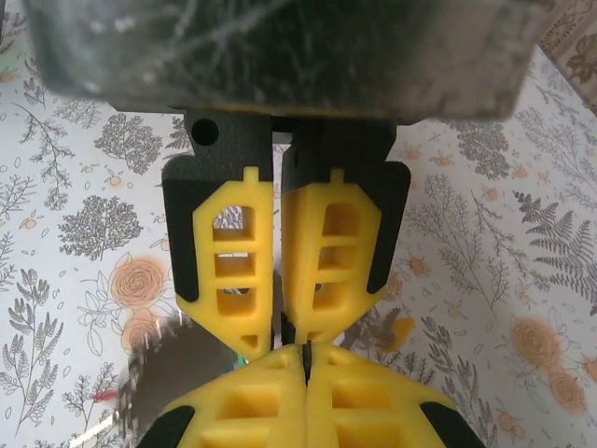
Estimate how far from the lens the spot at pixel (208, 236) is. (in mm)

Looks like 91 mm.

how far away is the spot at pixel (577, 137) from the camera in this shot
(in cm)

That's 46.1 cm.

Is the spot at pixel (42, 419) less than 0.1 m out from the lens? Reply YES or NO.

NO

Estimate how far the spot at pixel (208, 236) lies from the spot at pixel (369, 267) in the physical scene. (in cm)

4.6 cm

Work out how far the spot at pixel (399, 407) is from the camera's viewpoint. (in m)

I'd estimate 0.062 m.

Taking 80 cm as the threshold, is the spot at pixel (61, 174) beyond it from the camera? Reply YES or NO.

NO

